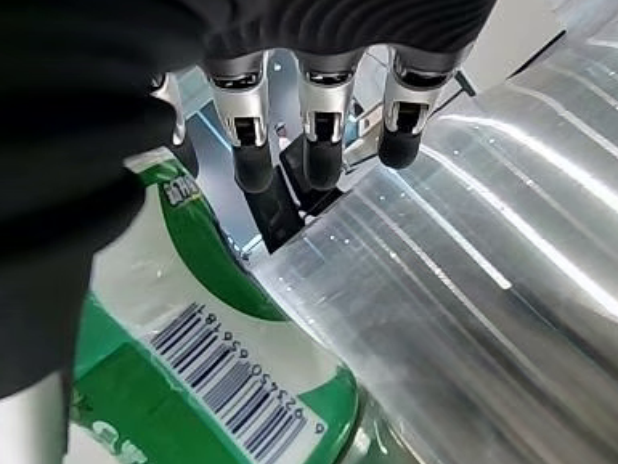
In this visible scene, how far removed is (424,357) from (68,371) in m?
0.101

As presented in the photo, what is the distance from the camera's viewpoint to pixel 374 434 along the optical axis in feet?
0.298

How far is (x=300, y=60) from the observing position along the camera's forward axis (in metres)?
0.108

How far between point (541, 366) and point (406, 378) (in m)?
0.035

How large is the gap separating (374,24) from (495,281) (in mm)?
96

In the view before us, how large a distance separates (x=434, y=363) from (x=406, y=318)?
2.0cm

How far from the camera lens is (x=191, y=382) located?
90mm

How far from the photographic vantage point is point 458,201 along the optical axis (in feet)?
0.585

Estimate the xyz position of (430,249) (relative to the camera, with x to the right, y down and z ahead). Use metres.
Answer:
(0.042, 0.006, 0.173)

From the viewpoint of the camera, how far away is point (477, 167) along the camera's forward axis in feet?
0.623

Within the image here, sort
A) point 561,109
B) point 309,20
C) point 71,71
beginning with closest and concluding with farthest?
1. point 71,71
2. point 309,20
3. point 561,109

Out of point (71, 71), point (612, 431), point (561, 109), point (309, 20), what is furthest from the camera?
point (561, 109)

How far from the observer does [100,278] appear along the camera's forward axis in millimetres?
92

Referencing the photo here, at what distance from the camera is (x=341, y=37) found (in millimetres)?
76

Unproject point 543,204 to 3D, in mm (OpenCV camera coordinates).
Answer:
(71, -8, 153)

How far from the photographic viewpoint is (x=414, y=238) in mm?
183

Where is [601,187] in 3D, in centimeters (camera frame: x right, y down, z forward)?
(8.5, -1.3, 14.8)

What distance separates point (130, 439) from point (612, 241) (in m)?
0.125

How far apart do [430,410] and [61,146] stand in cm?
11.0

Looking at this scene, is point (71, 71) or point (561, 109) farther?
point (561, 109)

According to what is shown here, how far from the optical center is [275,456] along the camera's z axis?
83 millimetres

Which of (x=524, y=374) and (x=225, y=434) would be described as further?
(x=524, y=374)
